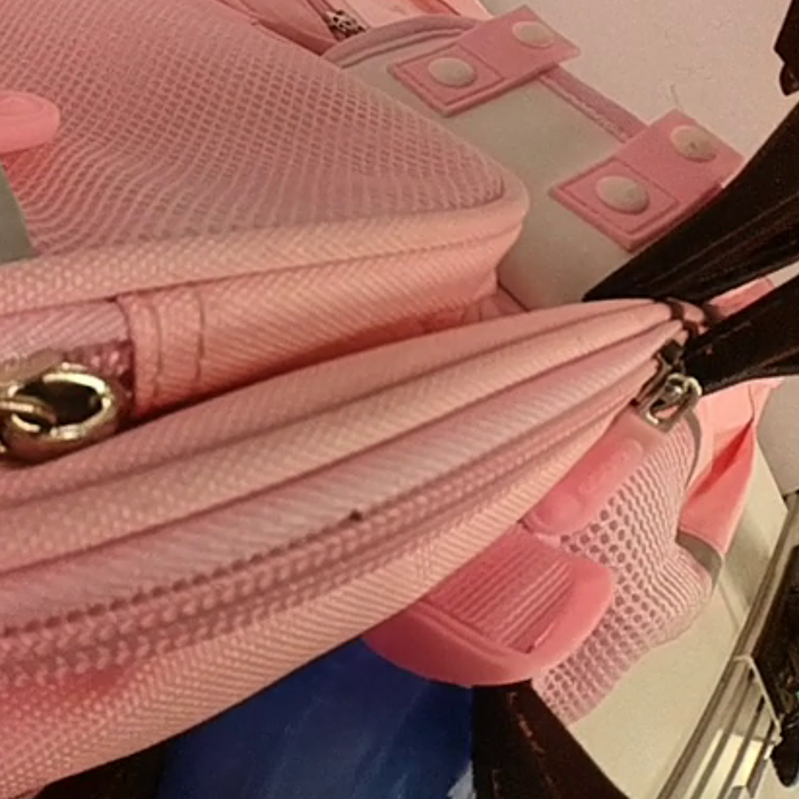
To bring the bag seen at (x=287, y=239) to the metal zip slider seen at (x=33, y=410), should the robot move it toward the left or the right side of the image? left
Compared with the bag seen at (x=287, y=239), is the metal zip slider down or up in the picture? down
